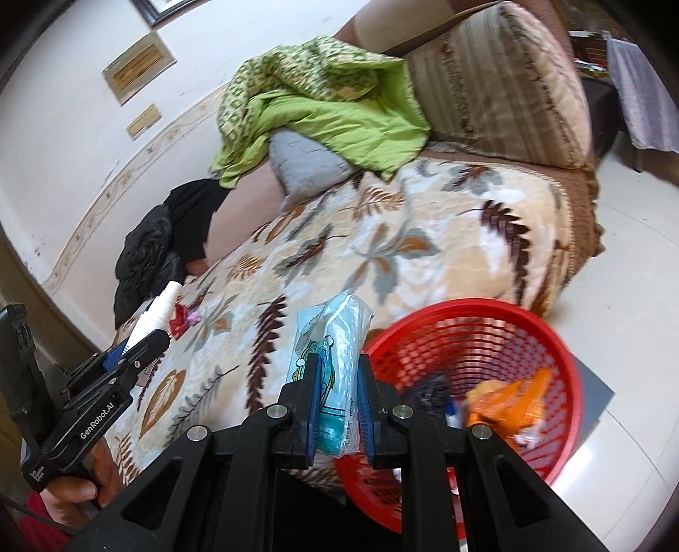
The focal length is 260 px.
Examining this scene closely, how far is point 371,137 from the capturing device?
2.078ft

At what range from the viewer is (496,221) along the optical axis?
0.977 feet

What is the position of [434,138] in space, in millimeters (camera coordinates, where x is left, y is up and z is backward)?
(-279, 433, -598)

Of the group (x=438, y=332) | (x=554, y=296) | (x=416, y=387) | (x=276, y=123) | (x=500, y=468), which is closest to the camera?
(x=500, y=468)

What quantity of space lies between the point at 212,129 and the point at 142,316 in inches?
42.90

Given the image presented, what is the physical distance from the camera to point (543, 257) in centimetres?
28.3

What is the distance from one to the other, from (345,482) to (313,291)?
266mm

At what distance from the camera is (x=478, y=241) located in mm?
293

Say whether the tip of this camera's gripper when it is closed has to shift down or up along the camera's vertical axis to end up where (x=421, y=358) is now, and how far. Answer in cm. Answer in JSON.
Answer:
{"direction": "down", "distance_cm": 3.5}

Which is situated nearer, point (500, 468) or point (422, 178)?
point (500, 468)

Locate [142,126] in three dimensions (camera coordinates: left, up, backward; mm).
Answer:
(859, 746, -738)

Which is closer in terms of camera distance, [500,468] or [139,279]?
[500,468]

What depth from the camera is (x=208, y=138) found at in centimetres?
89.6

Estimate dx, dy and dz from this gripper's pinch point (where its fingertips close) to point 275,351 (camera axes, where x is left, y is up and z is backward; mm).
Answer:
(79, -40, -202)

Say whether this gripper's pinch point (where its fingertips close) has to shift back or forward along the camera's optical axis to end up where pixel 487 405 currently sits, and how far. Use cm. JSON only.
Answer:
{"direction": "forward", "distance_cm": 6.2}

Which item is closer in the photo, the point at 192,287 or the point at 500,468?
the point at 500,468

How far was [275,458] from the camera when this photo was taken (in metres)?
0.06

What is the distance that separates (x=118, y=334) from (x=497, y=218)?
125.6 cm

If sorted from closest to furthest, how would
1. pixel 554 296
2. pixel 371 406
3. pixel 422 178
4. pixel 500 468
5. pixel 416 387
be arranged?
pixel 500 468, pixel 371 406, pixel 416 387, pixel 554 296, pixel 422 178

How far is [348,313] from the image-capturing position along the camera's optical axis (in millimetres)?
124

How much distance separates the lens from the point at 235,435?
0.223 feet

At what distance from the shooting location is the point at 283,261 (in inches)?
20.33

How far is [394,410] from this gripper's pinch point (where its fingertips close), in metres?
0.05

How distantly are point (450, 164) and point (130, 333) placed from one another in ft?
3.72

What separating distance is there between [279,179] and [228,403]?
74.8 centimetres

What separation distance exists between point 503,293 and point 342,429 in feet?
0.91

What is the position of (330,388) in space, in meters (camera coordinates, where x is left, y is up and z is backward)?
(0.002, -0.041, -0.108)
